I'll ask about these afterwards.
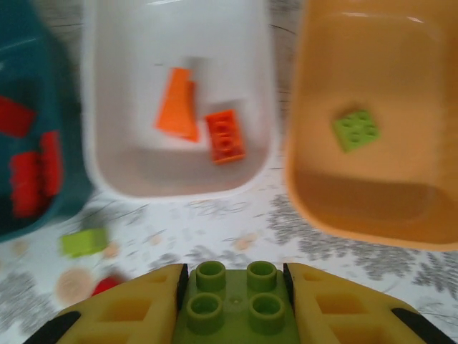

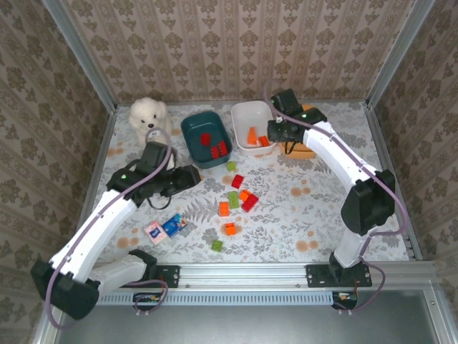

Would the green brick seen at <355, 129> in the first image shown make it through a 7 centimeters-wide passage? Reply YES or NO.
YES
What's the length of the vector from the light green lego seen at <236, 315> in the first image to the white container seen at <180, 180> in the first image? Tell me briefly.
Approximately 22.4 centimeters.
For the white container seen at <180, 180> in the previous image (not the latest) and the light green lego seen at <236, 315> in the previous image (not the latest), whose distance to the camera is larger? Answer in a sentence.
The white container lies farther out.
